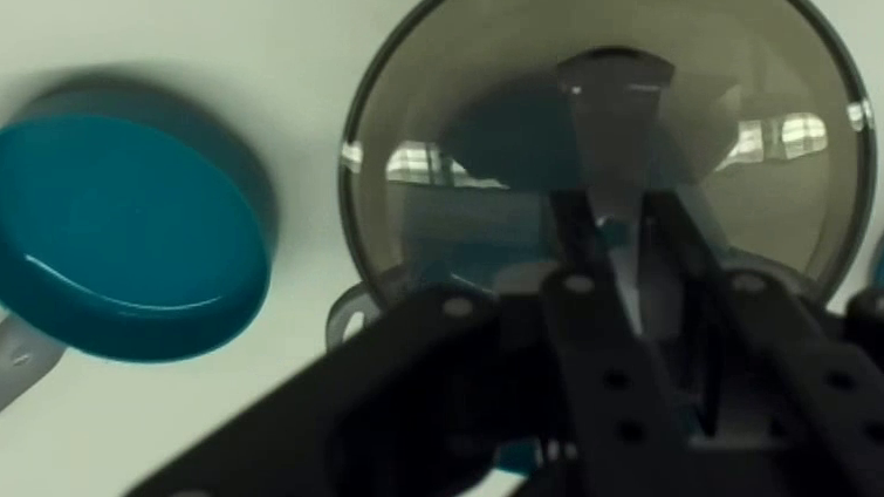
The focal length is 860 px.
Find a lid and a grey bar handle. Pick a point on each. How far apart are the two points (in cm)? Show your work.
Lid: at (614, 68), depth ≈ 16.8 cm
Grey bar handle: at (20, 353), depth ≈ 34.5 cm
Difference in the image plane ≈ 22.7 cm
Depth difference = 34.5 − 16.8 = 17.7 cm
Distance = √(difference in the image plane² + depth difference²) = √(22.7² + 17.7²) = 28.8 cm
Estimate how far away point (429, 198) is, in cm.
18.5
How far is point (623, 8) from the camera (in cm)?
17.0
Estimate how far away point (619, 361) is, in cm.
10.2
